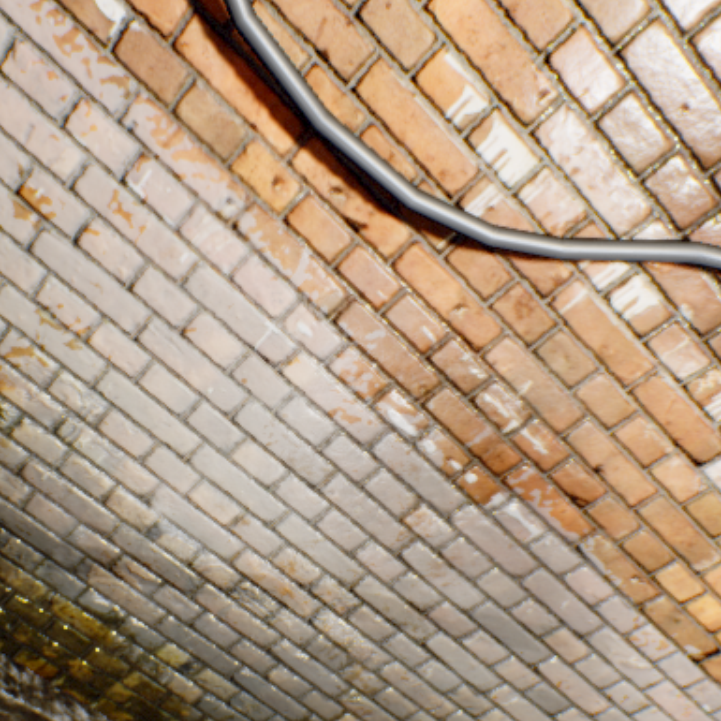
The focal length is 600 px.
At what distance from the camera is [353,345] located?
4.77 feet

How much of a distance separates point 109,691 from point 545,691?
144cm

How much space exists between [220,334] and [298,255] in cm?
27

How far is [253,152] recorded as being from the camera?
1275 millimetres

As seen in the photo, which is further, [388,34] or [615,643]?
[615,643]

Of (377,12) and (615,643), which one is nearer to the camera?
(377,12)

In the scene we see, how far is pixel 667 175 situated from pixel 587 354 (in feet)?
1.32

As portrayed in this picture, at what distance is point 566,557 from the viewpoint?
5.66 feet

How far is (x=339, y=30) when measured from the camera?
3.92ft

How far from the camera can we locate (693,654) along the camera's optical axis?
1.88 meters

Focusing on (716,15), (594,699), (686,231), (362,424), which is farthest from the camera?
(594,699)

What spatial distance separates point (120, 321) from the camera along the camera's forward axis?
55.1 inches

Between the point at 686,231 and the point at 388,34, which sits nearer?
the point at 388,34

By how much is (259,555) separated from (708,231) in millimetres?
1341

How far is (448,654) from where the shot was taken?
1.86 m

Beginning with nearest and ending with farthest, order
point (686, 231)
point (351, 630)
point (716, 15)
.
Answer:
point (716, 15) → point (686, 231) → point (351, 630)

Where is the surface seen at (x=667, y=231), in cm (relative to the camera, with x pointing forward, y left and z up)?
(136, -62, 26)

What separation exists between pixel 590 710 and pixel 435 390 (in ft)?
4.22

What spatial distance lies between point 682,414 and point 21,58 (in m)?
1.67

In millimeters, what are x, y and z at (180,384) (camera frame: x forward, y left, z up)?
(1472, 460, -64)

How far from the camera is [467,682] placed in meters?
1.91

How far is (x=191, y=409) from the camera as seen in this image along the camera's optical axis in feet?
4.92

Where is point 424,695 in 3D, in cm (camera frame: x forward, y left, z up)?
(193, -20, -110)
